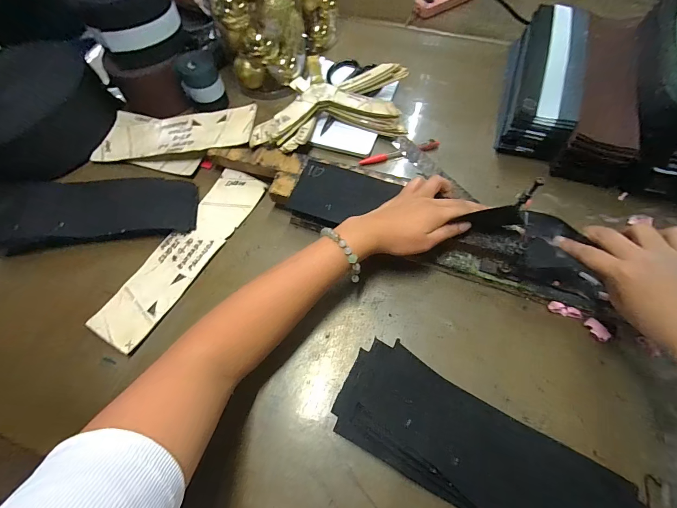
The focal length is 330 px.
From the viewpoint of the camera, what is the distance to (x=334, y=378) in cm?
37.2

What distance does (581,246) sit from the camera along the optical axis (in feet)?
1.133

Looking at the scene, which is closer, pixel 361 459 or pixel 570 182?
pixel 361 459

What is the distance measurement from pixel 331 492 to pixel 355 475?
29mm

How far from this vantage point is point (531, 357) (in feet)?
1.246

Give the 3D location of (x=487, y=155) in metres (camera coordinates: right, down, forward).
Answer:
(0.234, -0.156, 0.514)

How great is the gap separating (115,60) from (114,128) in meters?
0.101

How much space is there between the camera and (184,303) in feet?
1.368

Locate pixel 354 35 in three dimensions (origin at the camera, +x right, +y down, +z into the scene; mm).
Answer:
(34, -447, 670)

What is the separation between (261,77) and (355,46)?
0.227 meters

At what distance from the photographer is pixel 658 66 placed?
1.515 feet

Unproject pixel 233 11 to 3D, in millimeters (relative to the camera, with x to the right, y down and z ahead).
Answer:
(-153, -352, 475)

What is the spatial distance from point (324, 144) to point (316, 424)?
15.84 inches

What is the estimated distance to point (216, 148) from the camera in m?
0.477

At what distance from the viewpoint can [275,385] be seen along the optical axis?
0.369 meters

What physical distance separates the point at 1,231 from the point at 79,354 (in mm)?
231

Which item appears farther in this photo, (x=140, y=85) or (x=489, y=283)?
(x=140, y=85)

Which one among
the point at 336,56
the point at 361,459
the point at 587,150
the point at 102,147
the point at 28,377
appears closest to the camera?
the point at 361,459

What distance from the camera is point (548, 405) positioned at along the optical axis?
1.163 ft

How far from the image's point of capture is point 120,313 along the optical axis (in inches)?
16.17

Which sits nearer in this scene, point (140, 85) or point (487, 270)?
point (487, 270)

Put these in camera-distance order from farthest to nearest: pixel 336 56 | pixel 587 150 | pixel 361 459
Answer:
1. pixel 336 56
2. pixel 587 150
3. pixel 361 459

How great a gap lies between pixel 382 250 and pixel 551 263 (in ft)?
0.584
